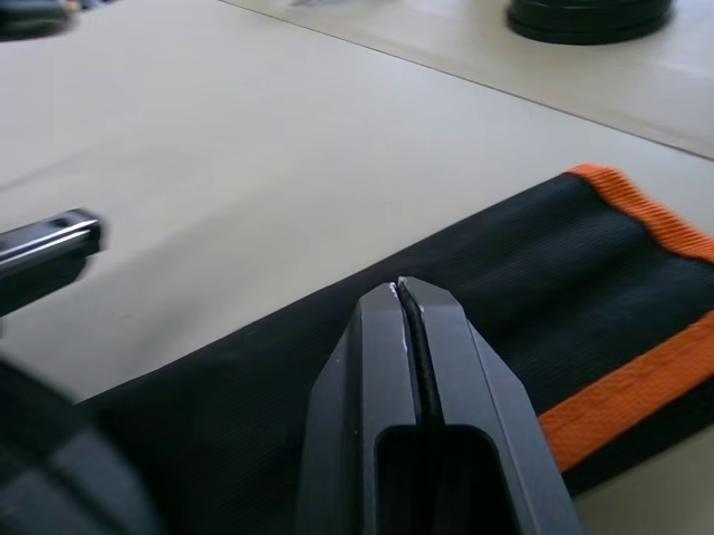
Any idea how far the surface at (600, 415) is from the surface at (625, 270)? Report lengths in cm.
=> 4.3 cm.
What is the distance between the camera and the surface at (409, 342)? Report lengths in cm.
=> 7.0 cm.
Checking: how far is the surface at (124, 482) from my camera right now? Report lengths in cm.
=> 9.5 cm.
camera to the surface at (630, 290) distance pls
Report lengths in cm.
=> 10.9 cm.
